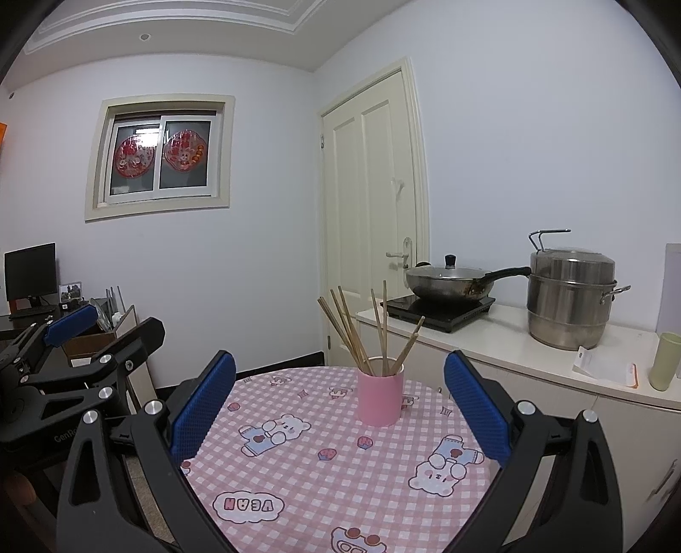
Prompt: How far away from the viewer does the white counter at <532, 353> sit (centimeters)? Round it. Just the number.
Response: 47

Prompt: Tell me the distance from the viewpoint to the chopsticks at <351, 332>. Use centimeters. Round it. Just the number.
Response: 43

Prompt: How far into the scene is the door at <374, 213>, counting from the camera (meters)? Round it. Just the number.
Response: 1.45

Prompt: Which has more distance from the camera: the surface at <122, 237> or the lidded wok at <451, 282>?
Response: surface at <122, 237>

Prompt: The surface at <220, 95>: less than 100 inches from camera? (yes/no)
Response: Yes

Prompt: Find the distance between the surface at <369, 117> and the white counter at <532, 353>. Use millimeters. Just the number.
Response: 1478

